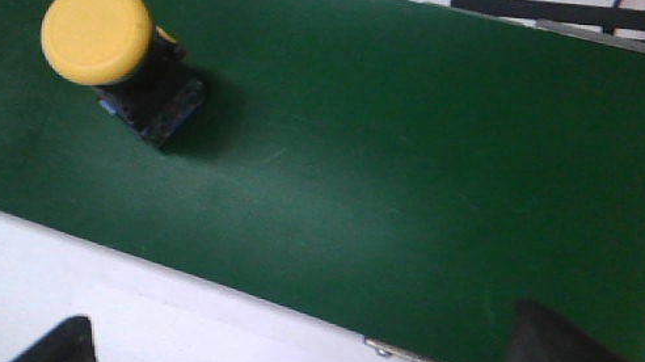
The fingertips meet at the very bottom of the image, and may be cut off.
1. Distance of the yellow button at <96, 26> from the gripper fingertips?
The distance separating the yellow button at <96, 26> from the fingertips is 137 millimetres.
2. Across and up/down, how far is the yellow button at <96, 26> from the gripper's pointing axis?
In the gripper's own frame, pointing the fingers straight at the yellow button at <96, 26> calls for a shift of 67 millimetres to the left and 45 millimetres up.
